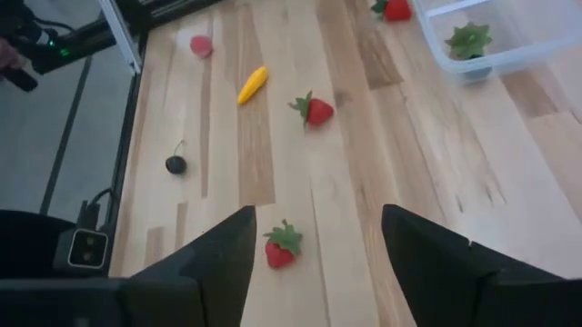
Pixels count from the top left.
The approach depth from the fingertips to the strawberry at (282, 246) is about 14.8 centimetres.
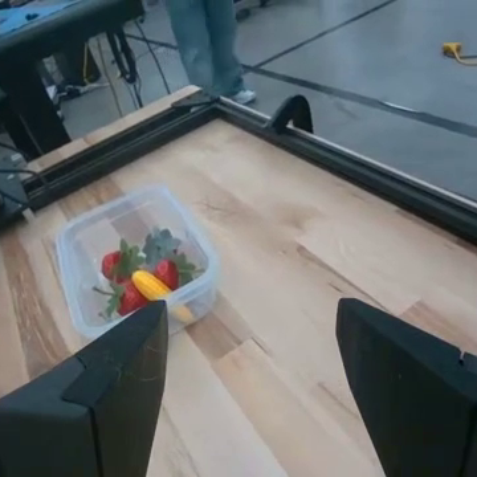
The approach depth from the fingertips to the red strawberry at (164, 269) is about 24.0 centimetres.
